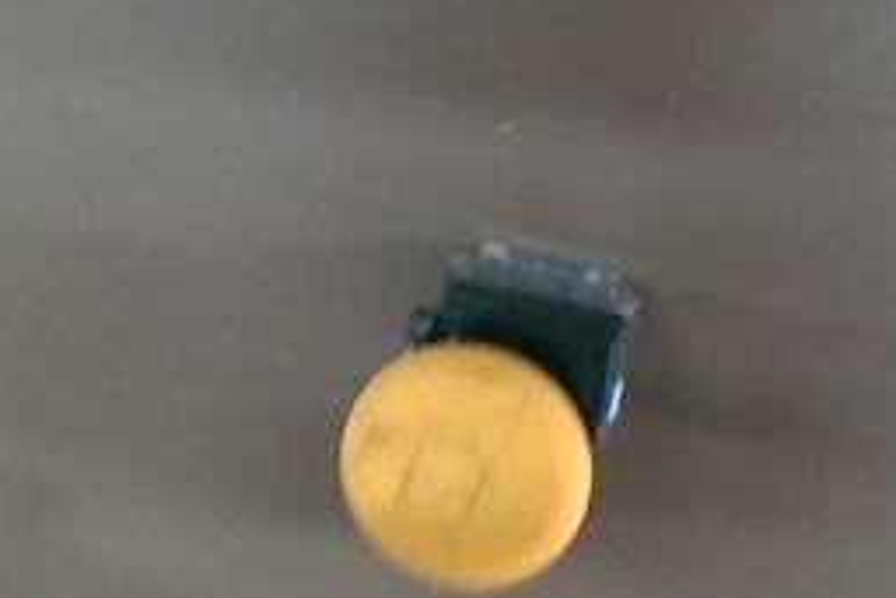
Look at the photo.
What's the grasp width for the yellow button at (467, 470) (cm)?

Approximately 3.9 centimetres.

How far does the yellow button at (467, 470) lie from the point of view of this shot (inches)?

Approximately 8.1 inches.

